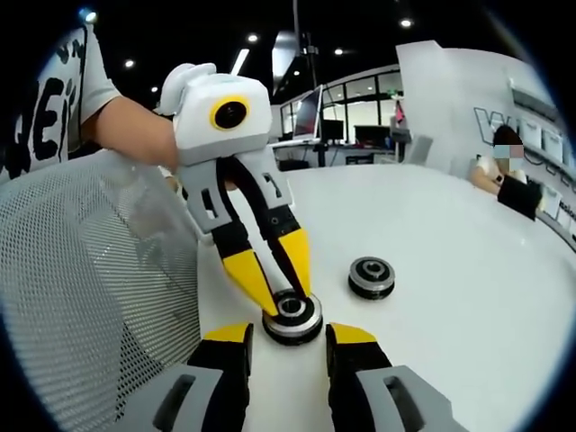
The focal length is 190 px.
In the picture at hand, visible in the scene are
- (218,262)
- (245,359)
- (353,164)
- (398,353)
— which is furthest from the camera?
(353,164)

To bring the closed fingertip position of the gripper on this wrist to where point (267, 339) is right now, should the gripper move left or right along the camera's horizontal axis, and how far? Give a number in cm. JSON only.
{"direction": "left", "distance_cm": 2.0}

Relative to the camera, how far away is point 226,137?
10.4 cm

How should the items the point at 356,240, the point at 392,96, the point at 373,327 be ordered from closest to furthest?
1. the point at 373,327
2. the point at 356,240
3. the point at 392,96

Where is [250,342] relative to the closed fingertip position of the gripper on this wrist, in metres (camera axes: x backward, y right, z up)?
(0.025, -0.028, -0.008)

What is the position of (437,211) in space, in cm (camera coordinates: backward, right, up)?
(-30.7, 30.8, 3.6)

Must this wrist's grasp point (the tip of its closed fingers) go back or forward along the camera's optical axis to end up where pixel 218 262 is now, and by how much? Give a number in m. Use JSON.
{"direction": "forward", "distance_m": 0.081}

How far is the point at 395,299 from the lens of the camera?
0.141m

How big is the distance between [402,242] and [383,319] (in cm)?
13.3

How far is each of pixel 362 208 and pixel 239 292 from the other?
264mm

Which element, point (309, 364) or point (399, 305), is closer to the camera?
point (309, 364)

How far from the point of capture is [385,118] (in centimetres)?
262.8

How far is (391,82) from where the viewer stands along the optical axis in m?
2.164

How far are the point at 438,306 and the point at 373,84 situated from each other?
387.3 centimetres

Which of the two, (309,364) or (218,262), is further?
(218,262)

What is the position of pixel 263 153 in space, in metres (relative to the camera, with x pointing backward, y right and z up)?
(-0.137, -0.020, 0.058)

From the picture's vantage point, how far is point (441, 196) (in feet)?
1.312

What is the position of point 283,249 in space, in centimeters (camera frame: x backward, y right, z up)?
(-13.1, -0.5, -1.4)

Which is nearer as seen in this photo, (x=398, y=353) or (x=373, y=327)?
(x=398, y=353)

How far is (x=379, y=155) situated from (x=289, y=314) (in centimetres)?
233.2

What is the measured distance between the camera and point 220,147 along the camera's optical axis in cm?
11.0

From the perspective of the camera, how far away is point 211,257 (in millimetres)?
215

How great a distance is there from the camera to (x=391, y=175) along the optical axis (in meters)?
0.619

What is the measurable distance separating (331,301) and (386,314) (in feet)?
0.158

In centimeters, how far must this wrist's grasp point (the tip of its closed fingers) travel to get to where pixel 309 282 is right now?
2.7

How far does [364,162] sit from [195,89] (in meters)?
2.246

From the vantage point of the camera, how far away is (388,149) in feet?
6.584
